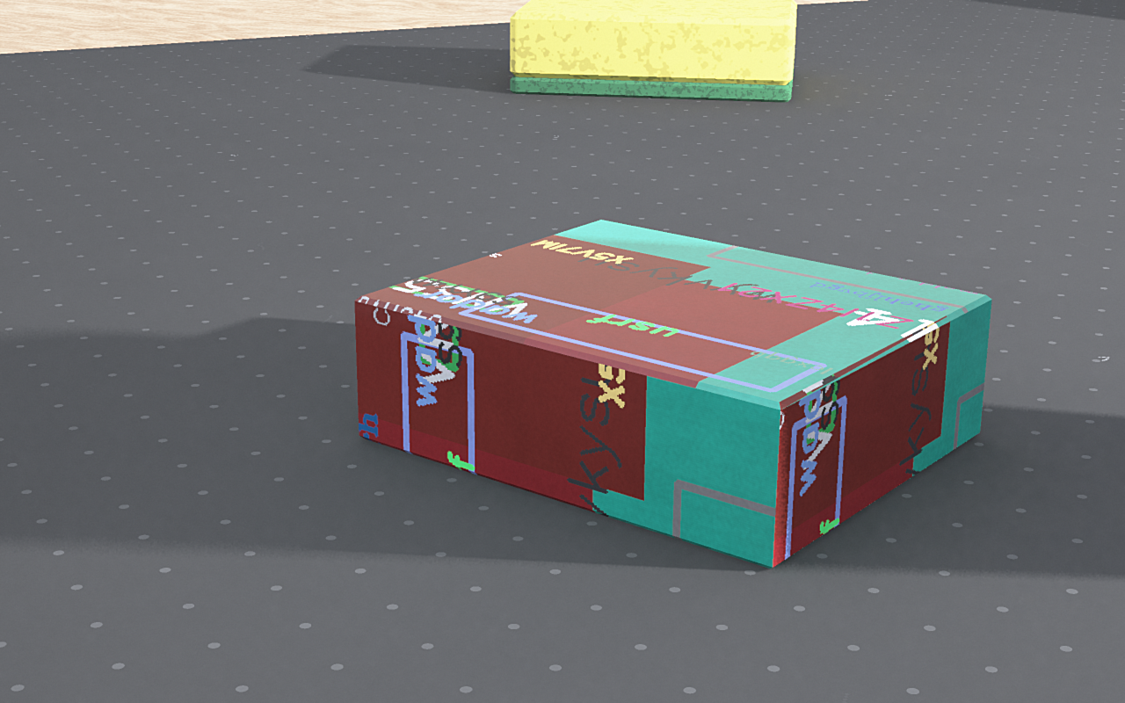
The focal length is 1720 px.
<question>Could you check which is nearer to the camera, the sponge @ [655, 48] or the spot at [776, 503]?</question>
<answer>The spot at [776, 503].</answer>
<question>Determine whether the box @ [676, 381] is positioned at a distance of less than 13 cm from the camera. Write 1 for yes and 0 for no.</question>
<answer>0</answer>
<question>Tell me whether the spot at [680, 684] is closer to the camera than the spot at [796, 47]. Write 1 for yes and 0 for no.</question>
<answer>1</answer>
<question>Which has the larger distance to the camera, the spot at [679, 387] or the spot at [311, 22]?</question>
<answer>The spot at [311, 22].</answer>
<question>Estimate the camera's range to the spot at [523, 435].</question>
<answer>27.6 cm.</answer>
